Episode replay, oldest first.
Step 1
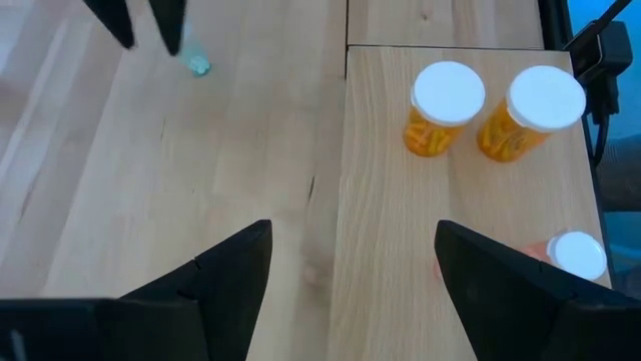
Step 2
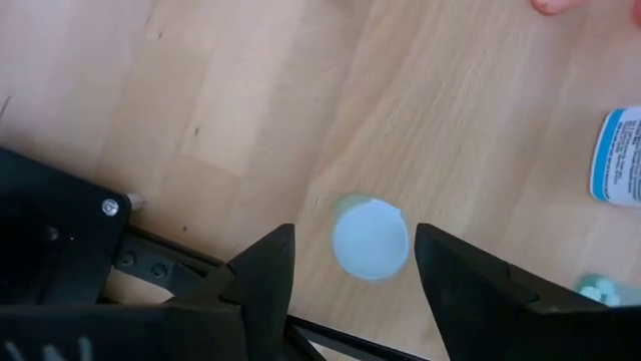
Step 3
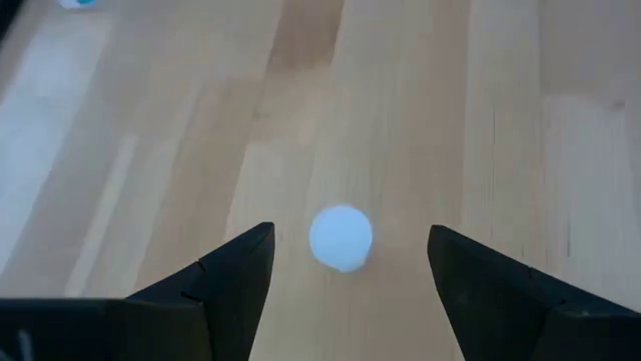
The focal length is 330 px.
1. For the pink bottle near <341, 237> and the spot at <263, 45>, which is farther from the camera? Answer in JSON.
{"answer": "spot at <263, 45>"}
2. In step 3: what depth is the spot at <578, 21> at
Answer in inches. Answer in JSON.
{"answer_in": 8.8}
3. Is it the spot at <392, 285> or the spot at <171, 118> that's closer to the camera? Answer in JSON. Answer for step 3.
{"answer": "spot at <392, 285>"}
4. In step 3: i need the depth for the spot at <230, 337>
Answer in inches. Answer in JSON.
{"answer_in": 2.8}
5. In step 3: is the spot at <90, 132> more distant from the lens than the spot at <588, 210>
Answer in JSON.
{"answer": true}
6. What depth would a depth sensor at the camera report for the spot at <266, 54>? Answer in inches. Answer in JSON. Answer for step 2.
{"answer_in": 8.2}
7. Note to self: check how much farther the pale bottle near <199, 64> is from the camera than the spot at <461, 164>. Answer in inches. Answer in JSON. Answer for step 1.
{"answer_in": 3.8}
